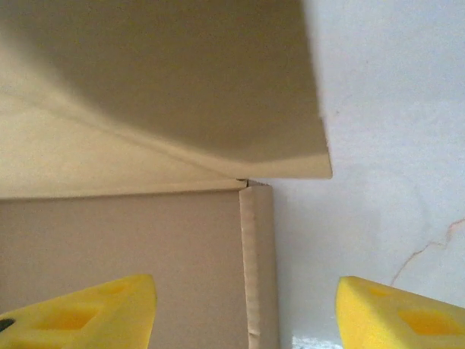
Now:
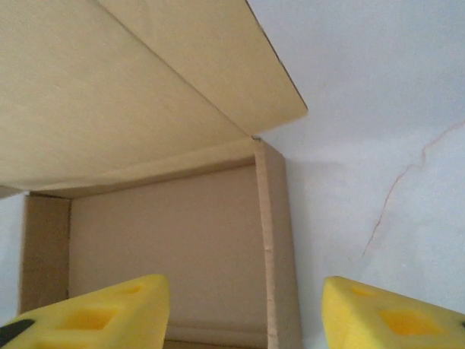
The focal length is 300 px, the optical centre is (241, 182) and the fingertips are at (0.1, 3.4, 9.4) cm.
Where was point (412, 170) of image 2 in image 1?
[433, 247]
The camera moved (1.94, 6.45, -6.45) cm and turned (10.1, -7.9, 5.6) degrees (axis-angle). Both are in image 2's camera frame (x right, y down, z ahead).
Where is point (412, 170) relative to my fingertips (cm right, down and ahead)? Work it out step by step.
Same point in image 1: (433, 247)
Lens distortion: small
Without the rotation = (433, 247) rotated by (-10.1, 7.9, -5.6) degrees = (520, 291)
Parallax in y = 291 − 170 = 121 px
Pixels from centre = 291 − 182 = 109 px
Depth = (focal length × move down − pixels from centre × move ahead) / parallax = (300 × 6.45 − 109 × (-6.45)) / 121 = (1935 − (-703.05)) / 121 = 2638.05 / 121 = 21.8 cm
Right of the camera = (x − centre x) × depth / focal length = (412 − 241) × 21.8 / 300 = 12.4 cm
Down from the camera = (y − centre y) × depth / focal length = (170 − 182) × 21.8 / 300 = -0.9 cm
Offset = (right, down, depth) − fingertips = (12.4, -0.9, 21.8) − (0.1, 3.4, 9.4) = (12.3, -4.3, 12.4) cm
Between the fingers? no
